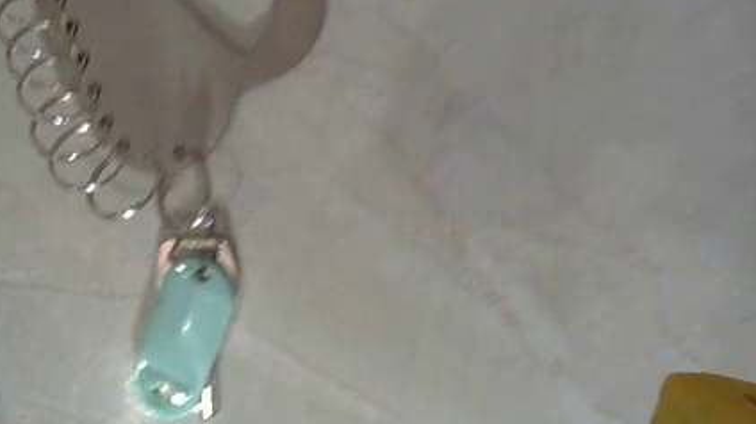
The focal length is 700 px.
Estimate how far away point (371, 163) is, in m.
0.191
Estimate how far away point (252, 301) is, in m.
0.200
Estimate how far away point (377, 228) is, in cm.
19.1
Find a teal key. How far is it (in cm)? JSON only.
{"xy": [191, 314], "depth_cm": 20.3}
